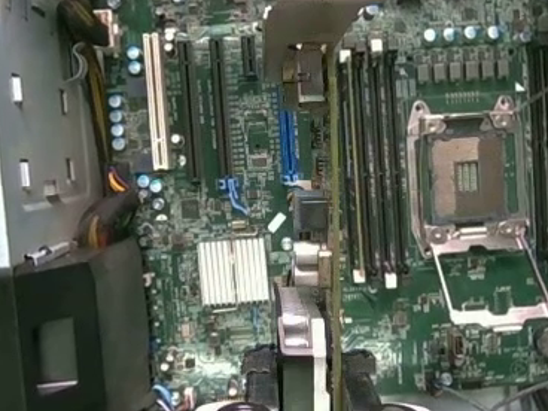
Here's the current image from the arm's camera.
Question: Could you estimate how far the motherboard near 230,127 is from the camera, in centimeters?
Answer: Somewhere near 38.1 cm.

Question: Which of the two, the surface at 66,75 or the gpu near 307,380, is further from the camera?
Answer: That would be the surface at 66,75.

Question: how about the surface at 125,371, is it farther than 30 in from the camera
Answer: no

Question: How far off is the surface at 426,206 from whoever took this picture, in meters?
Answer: I'd estimate 0.384 m.

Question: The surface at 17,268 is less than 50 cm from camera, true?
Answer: yes

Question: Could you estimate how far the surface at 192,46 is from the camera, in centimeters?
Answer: Maybe 37.5 cm.

